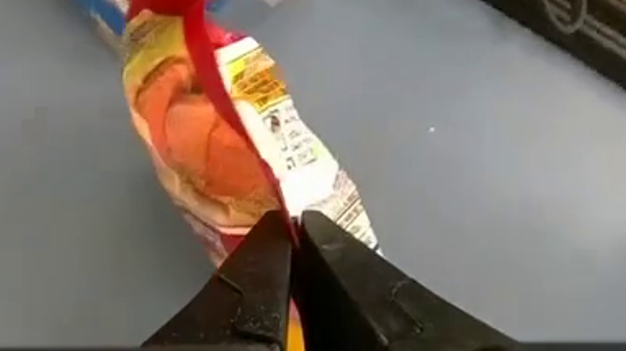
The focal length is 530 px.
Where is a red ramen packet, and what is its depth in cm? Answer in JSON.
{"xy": [244, 162], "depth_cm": 10.8}
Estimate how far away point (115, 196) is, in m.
0.21
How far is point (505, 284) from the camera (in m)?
0.26
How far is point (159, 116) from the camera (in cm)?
11.6
